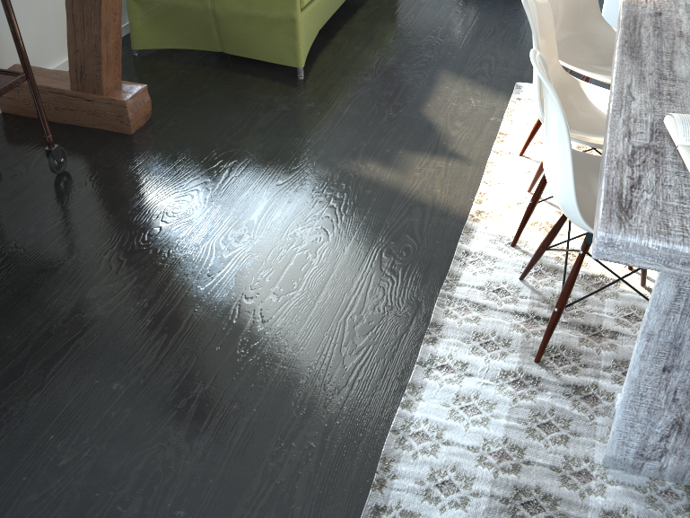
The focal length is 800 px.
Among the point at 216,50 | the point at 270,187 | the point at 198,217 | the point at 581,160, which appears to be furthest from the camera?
the point at 216,50

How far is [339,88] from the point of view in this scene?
3.73 meters

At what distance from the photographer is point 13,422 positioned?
2008mm

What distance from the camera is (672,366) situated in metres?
1.67

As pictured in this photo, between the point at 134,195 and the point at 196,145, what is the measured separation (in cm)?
42

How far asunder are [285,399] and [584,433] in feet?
2.52

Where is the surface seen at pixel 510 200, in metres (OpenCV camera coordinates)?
(0.61, -0.21, 2.91)

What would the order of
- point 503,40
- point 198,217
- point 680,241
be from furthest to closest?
point 503,40
point 198,217
point 680,241

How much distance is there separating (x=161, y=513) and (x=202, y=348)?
55 centimetres

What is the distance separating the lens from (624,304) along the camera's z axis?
242cm

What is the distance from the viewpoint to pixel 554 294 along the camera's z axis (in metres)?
2.45

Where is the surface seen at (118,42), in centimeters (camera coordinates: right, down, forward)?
(-90, -86, 323)

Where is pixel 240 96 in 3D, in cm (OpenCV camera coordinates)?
(-47, -73, 363)

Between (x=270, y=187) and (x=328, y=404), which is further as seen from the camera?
(x=270, y=187)

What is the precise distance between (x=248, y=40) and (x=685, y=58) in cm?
233

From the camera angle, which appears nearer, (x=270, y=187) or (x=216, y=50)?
(x=270, y=187)

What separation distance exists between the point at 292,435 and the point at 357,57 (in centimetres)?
255

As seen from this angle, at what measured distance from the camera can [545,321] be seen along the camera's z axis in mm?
2336

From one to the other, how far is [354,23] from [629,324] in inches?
107

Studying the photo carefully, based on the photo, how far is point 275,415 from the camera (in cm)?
203

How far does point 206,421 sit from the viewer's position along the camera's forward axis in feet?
6.61

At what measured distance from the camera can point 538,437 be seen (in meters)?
1.97

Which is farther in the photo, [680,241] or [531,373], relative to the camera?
[531,373]
